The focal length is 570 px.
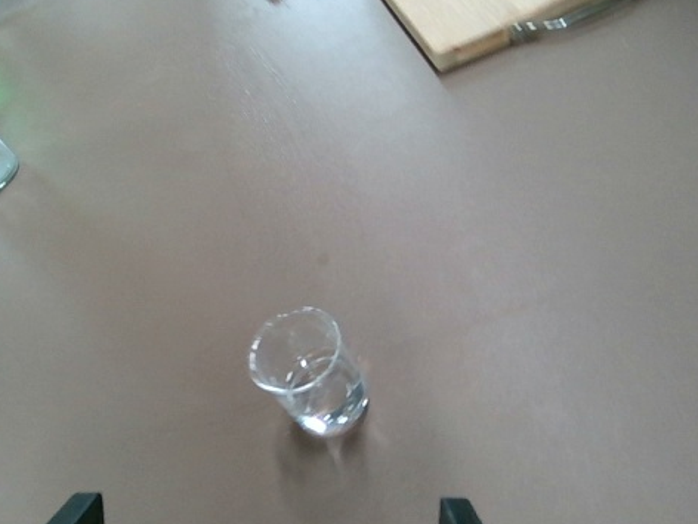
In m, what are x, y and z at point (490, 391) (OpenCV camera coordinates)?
(0.073, 0.067, 0.296)

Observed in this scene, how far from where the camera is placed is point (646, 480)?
250mm

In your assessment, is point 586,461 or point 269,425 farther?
point 269,425

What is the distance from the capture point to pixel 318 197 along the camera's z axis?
16.99 inches

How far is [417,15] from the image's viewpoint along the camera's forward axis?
51.7 cm

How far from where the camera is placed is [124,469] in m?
0.33

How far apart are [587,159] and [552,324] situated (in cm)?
12.7

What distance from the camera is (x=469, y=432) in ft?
0.94

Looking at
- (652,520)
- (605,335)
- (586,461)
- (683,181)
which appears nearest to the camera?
(652,520)

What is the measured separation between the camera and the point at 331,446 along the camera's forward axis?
0.30 metres

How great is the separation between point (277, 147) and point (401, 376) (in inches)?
9.87

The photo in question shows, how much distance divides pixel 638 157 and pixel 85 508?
360mm

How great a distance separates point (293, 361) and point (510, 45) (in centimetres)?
32.1

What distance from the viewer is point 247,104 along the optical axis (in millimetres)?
546

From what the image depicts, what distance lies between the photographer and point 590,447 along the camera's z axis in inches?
10.45

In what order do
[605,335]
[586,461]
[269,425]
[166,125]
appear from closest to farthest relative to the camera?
[586,461] → [605,335] → [269,425] → [166,125]

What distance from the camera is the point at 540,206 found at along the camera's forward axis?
0.36 metres

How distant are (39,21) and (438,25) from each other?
714mm

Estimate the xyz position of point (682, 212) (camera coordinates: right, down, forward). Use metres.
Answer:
(0.186, -0.027, 0.333)

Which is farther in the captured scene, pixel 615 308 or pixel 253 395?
pixel 253 395

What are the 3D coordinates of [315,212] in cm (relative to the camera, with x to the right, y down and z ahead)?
(-2.5, -3.6, 42.2)

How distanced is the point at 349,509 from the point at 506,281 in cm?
15.5

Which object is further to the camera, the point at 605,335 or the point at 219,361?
the point at 219,361
